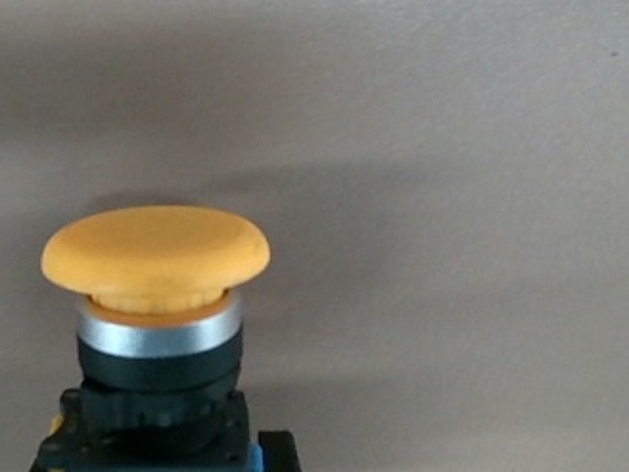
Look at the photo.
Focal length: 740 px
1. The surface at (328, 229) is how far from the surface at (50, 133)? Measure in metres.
0.067m
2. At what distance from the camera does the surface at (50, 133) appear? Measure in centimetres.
15.8cm
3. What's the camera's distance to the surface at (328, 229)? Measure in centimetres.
17.3cm
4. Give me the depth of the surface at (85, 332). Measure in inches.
4.8in
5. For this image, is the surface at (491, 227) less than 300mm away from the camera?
Yep
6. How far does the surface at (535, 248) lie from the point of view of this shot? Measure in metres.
0.181m
